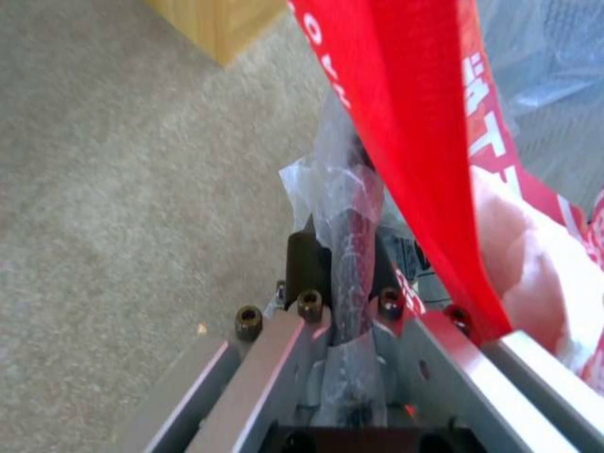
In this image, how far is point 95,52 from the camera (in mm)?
508

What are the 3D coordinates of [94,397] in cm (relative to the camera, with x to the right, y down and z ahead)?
(-22.4, 13.7, 32.9)

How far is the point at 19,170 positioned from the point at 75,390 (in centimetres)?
24.7

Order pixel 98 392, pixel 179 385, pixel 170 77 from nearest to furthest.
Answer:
pixel 179 385 → pixel 98 392 → pixel 170 77

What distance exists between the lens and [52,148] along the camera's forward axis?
1.406ft

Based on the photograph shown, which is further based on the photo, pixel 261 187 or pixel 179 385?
pixel 261 187

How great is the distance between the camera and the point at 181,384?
0.070 meters

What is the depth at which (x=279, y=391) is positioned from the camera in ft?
0.241

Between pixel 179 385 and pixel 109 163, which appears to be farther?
pixel 109 163

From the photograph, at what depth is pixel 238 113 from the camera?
51.7cm

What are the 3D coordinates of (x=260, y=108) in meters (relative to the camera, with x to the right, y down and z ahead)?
(-0.072, -0.157, 0.531)

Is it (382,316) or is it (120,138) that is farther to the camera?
(120,138)

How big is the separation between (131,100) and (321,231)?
1.588 ft

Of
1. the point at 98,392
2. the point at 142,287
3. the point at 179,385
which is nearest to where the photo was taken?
the point at 179,385

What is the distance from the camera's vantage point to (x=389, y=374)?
0.323 feet

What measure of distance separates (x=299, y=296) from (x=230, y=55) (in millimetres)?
526

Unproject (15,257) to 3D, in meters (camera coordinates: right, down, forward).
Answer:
(-0.345, 0.025, 0.365)

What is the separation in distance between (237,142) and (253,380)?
1.491 feet

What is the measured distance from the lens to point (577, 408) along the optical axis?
65 mm

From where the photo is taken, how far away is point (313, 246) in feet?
0.394

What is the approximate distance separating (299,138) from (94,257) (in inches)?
12.94

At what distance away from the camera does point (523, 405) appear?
6.4 cm
